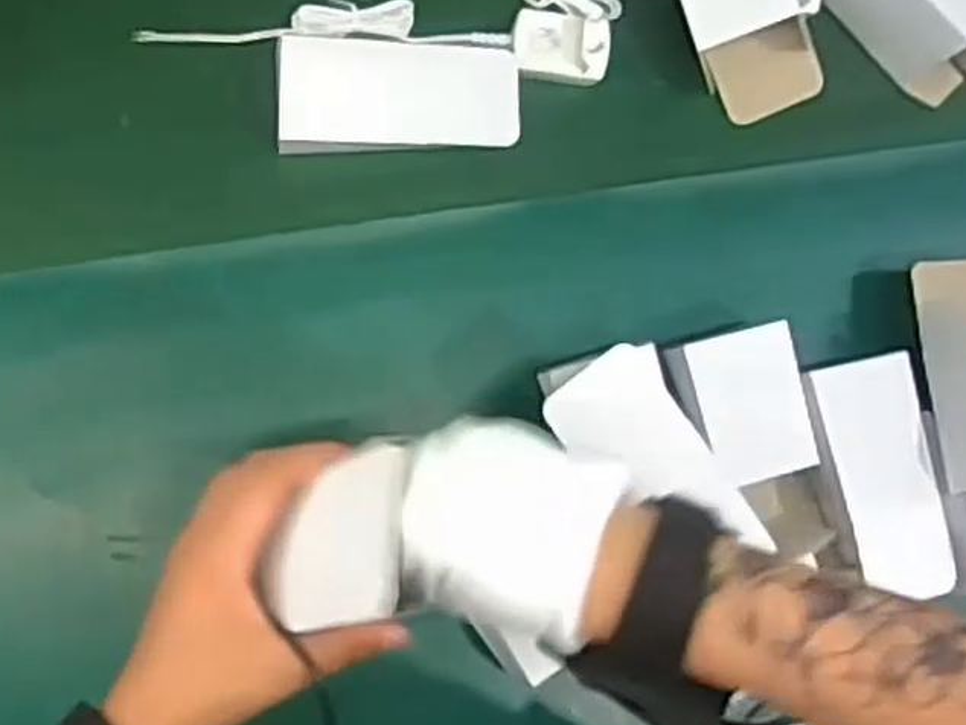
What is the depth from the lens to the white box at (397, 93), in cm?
62.7
